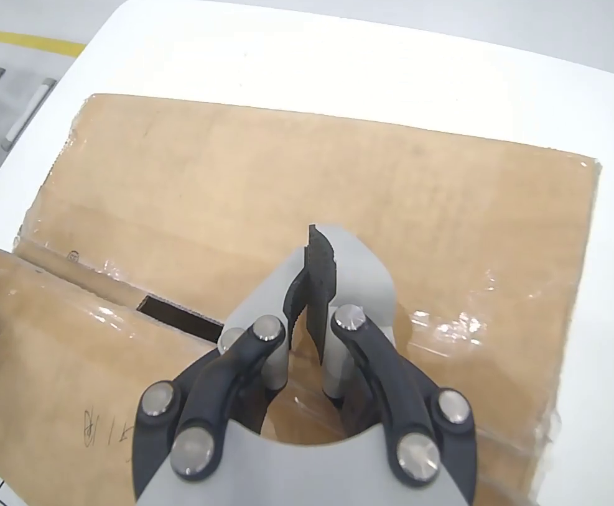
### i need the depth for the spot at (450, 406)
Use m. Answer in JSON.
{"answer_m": 0.068}

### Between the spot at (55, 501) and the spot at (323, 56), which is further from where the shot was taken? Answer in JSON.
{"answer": "spot at (323, 56)"}

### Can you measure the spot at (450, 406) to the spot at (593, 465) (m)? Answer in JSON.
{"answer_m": 0.266}

